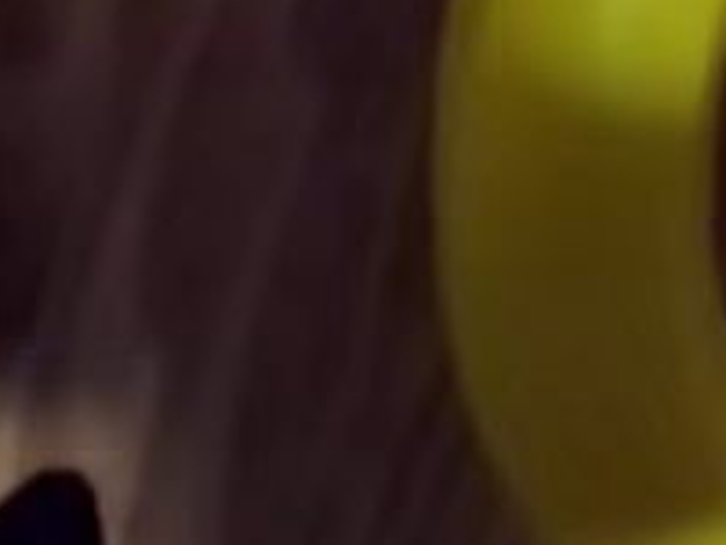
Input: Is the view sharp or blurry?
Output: Blurry
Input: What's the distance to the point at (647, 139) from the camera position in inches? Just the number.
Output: 5.6
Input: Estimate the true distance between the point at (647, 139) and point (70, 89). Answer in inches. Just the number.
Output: 3.1
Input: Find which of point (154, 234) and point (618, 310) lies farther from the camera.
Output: point (154, 234)
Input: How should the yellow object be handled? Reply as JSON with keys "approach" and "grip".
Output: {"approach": "back off for a clearer view, then move in slowly", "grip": "gentle"}
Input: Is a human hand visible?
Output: No, there is no human hand in view.
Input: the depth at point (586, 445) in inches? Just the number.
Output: 6.2
